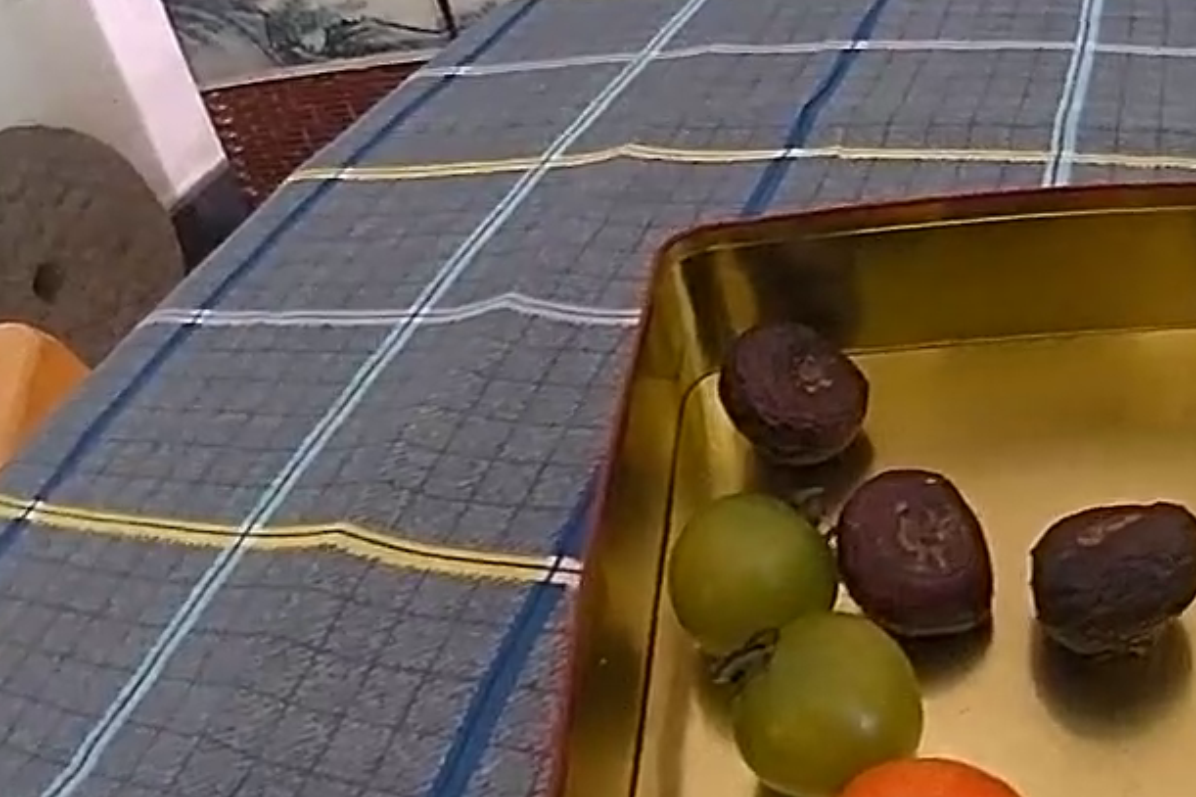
Query: From the camera, how far is the tray near (x=1063, y=351)?
Result: 32.3 centimeters
Query: Teleop here, how wide is the dark fruit near (x=911, y=537) so I can set the jaws?
Result: 3.3 centimeters
Query: How far is the dark fruit near (x=911, y=537) from me, looking through this camera?
Result: 25.5 centimeters
